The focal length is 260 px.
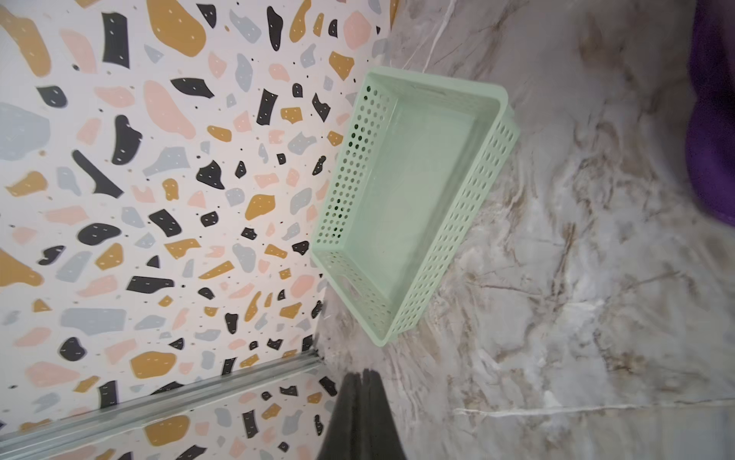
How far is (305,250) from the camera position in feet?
1.86

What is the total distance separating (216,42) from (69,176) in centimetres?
25.2

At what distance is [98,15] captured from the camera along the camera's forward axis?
0.30 m

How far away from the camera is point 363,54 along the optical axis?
0.50m

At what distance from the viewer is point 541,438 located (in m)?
0.29

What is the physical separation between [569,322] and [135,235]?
0.58 meters

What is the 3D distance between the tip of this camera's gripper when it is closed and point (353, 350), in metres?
0.47

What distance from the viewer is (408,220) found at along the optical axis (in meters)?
0.44

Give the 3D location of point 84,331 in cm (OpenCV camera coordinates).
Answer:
(-43.0, 13.6, 39.4)

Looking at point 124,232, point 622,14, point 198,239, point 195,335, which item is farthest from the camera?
point 195,335

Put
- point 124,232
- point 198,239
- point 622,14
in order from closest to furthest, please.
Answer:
point 622,14 → point 124,232 → point 198,239

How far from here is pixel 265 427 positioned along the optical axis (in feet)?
1.71

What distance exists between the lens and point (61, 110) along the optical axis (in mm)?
304

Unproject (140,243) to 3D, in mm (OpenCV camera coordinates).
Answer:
(-344, 10, 394)

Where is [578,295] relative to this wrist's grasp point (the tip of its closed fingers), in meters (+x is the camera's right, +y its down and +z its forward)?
(0.227, 0.008, 0.177)

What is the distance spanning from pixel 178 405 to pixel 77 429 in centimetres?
13.7

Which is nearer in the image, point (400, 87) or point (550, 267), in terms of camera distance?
point (550, 267)

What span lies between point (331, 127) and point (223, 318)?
41.6 centimetres

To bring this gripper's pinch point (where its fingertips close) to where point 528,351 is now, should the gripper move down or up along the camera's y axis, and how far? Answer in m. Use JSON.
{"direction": "down", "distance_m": 0.076}

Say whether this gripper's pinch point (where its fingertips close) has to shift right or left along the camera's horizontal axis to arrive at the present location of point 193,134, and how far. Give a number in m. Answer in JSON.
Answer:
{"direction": "left", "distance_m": 0.256}

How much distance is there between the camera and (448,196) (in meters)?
0.39

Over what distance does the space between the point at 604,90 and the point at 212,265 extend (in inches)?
23.25

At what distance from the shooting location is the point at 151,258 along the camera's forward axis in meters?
0.41

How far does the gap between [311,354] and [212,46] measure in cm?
61.4

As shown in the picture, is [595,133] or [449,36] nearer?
[595,133]

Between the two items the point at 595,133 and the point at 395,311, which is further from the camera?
the point at 395,311

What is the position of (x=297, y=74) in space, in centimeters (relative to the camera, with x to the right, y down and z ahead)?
(-11.4, -26.0, 44.2)
